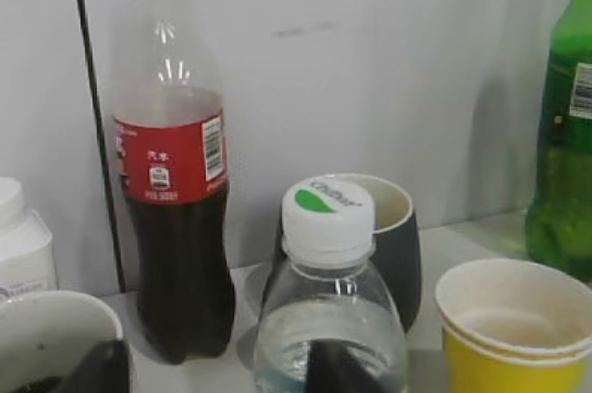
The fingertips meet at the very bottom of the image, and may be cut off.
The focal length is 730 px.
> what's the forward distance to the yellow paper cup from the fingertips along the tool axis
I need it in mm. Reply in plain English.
Close to 217 mm.
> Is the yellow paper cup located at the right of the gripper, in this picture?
Yes.
